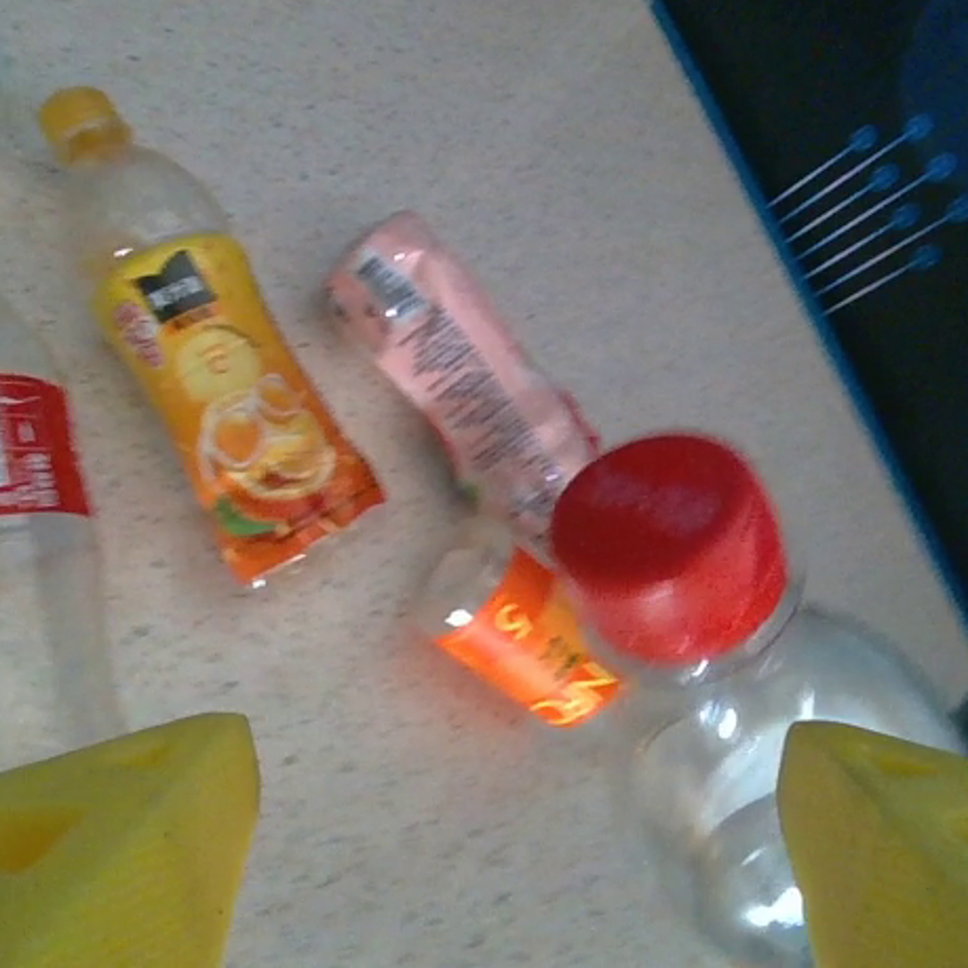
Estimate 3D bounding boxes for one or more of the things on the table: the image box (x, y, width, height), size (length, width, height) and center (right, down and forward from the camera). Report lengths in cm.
bottle with orange label: [40, 89, 344, 495]; [19.9, 5.1, 6.2]; [-12.0, -5.9, 31.8] cm
bottle with orange label: [411, 517, 209, 211]; [9.5, 4.4, 6.3]; [0.5, 6.9, 35.0] cm

